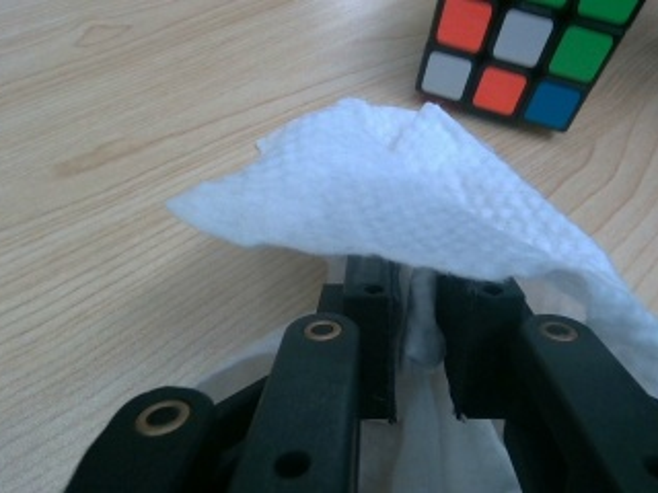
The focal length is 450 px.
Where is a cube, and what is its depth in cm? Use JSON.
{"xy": [521, 50], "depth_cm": 13.9}
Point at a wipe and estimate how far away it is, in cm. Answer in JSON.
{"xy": [399, 196], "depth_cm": 8.4}
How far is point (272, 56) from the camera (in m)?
0.17
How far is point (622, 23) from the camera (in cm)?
12.6
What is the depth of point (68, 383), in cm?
9.9
